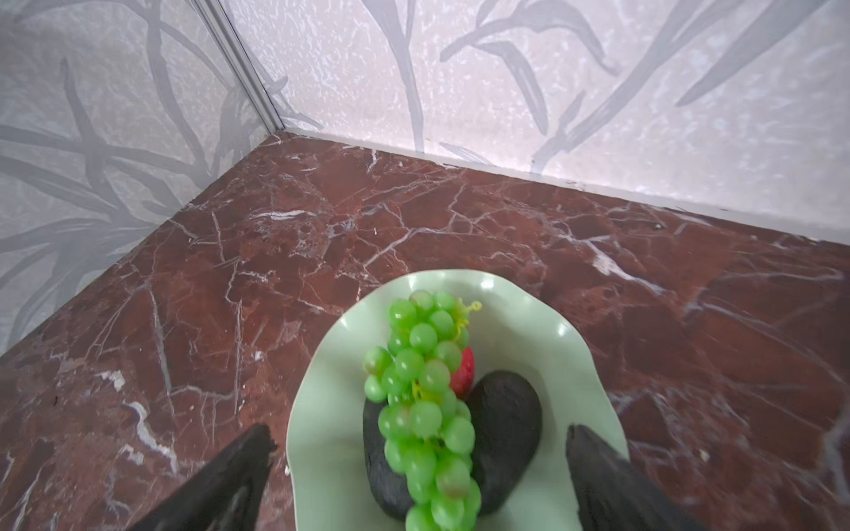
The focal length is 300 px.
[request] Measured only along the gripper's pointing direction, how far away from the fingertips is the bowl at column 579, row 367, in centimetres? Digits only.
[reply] 9.9
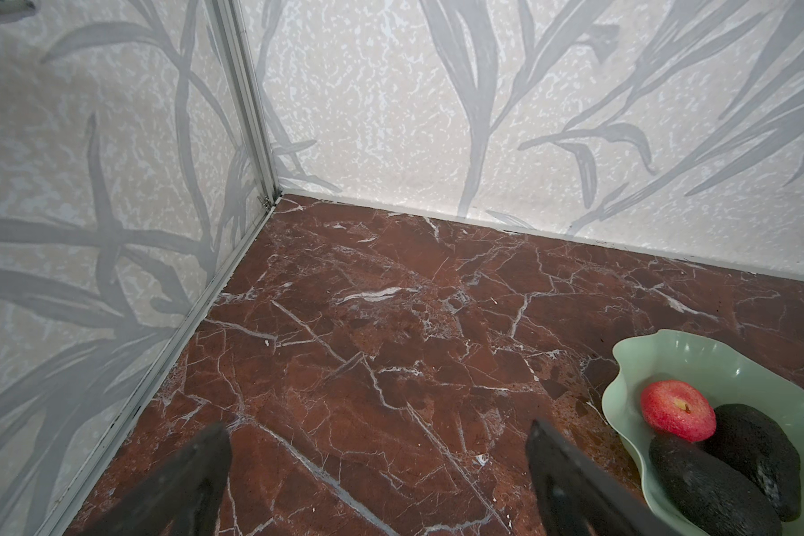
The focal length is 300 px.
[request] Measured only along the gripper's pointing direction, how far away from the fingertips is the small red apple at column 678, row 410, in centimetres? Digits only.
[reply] 14.7
